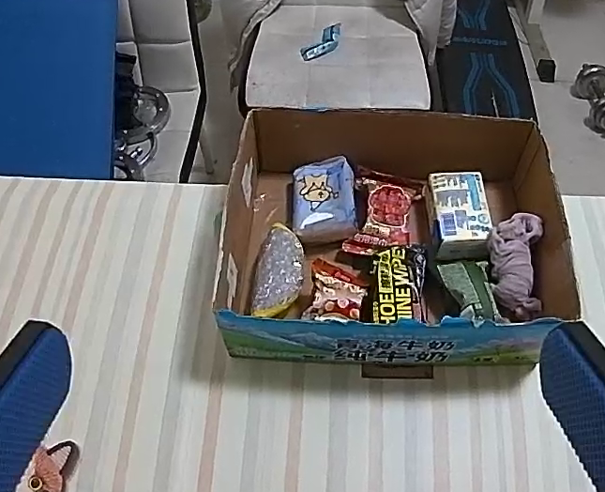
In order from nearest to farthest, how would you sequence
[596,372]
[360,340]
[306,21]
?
[596,372] → [360,340] → [306,21]

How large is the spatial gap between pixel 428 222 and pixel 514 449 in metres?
0.257

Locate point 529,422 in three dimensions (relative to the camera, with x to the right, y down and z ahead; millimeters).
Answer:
(215, 177, 511)

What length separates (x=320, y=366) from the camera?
54.7 centimetres

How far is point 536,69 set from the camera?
1.740 meters

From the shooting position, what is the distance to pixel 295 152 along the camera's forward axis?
64.0cm

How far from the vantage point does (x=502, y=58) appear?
61.02 inches

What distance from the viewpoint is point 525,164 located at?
60.7 centimetres

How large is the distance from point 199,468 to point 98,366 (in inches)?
5.74

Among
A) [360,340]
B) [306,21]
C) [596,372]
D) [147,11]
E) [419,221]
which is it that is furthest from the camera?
[306,21]

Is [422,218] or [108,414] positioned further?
[422,218]

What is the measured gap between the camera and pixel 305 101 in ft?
3.767

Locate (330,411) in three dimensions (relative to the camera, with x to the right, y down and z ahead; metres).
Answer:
(0.026, 0.155, 0.523)

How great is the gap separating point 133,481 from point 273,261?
0.830 feet

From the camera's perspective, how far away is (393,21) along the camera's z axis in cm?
127.4

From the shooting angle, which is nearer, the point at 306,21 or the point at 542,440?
the point at 542,440

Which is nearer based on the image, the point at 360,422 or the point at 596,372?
the point at 596,372

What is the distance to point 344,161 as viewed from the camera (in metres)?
0.623

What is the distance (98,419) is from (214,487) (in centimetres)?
13.0

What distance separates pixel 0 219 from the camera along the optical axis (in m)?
0.638

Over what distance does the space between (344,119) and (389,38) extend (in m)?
0.733

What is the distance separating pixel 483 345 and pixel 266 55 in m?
0.915

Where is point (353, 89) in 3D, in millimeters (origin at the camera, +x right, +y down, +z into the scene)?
(105, -320, 1163)
